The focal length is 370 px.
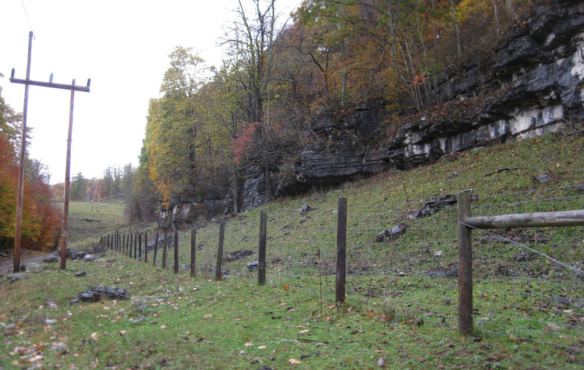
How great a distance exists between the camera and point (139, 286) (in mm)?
9812

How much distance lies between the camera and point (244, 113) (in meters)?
29.1

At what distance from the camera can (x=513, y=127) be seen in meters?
15.2

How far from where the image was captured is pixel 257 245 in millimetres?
13461

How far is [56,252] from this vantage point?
1069 inches

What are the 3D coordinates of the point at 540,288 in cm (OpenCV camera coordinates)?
(398, 166, 588)

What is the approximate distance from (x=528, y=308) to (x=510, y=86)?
13.1 m

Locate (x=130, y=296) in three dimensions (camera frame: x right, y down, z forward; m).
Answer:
(-3.68, 2.54, 8.37)

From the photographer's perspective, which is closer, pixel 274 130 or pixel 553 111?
pixel 553 111

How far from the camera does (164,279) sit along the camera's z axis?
412 inches

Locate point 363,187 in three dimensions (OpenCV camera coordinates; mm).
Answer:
(3640, 149, 18672)

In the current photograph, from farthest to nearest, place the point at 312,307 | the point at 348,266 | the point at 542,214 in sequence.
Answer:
1. the point at 348,266
2. the point at 312,307
3. the point at 542,214

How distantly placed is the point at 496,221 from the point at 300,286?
450 cm

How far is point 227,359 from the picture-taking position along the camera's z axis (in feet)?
13.7

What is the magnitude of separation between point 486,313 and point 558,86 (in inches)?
493

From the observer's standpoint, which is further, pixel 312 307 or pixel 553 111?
pixel 553 111

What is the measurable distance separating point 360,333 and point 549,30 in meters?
15.0

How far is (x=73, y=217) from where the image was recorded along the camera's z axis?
66062mm

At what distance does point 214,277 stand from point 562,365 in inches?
306

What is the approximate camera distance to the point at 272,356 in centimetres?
423

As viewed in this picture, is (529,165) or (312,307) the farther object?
(529,165)

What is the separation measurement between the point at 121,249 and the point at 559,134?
2486 centimetres

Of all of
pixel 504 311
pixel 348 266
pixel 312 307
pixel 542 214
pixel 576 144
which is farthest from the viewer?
pixel 576 144
